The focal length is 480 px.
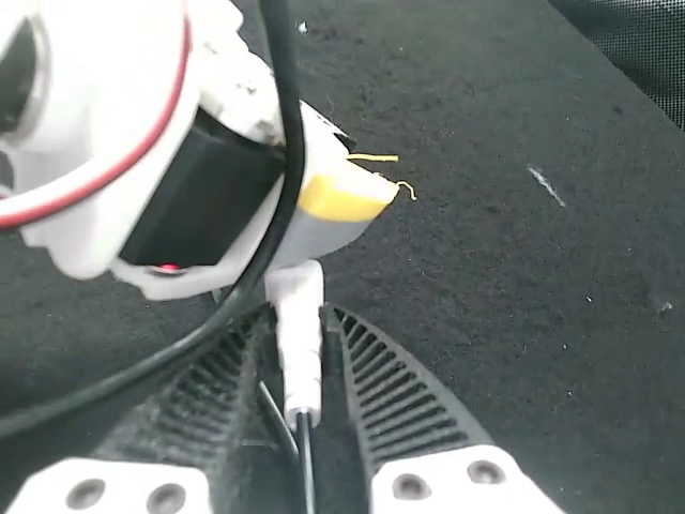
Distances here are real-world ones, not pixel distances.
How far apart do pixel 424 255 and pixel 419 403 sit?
0.576 feet

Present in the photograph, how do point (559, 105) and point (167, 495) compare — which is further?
point (559, 105)

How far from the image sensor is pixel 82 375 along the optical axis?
19.0 cm

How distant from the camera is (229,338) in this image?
0.359ft

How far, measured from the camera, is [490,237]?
11.06 inches

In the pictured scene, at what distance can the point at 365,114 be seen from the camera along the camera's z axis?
306mm

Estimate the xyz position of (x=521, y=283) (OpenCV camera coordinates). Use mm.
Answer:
(102, 18, 269)

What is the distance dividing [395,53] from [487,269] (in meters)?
0.177

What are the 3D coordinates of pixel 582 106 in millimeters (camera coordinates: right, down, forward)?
(191, -111, 378)

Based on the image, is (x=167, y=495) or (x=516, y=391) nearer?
(x=167, y=495)

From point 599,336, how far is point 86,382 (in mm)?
251

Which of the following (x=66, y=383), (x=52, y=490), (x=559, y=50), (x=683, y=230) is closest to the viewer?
(x=52, y=490)

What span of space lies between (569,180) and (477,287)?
0.407ft

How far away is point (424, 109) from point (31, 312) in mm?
251

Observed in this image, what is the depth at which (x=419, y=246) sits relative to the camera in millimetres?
263

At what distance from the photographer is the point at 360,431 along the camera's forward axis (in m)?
0.086

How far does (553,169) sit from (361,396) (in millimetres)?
286

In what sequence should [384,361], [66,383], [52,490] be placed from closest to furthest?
[52,490]
[384,361]
[66,383]

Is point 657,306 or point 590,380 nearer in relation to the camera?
point 590,380

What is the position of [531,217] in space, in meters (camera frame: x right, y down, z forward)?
(0.119, -0.020, 0.298)

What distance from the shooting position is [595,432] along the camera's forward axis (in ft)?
0.764

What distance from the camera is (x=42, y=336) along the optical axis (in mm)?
194

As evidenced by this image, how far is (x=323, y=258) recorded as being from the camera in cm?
24.4
